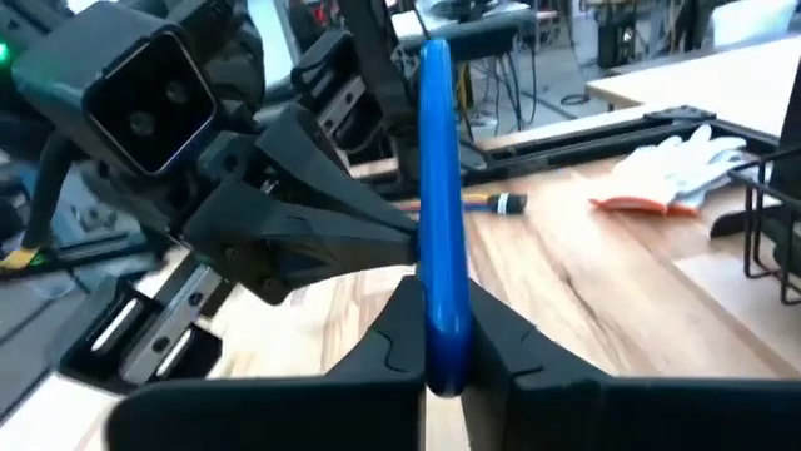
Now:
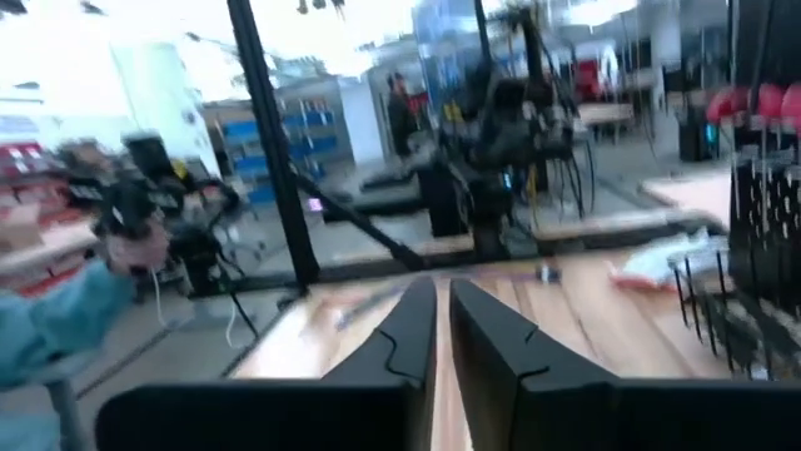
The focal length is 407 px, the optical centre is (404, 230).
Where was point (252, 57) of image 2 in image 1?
out of view
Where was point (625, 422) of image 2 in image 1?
on the gripper
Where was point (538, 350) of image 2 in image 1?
on the gripper
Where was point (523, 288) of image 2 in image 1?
[473, 226]
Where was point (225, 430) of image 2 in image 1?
on the gripper
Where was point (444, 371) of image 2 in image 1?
hidden
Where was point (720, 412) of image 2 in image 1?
on the gripper
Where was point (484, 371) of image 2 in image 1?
on the gripper
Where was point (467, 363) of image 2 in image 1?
on the gripper
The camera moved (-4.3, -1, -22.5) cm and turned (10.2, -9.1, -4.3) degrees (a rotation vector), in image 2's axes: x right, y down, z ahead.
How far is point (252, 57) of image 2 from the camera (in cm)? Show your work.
Match in image 1: out of view, so can't triangulate
Depth by eye ≈ 66.2 cm
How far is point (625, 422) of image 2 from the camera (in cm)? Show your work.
Match in image 1: it moves with the camera, so can't triangulate
Depth by eye ≈ 3.5 cm
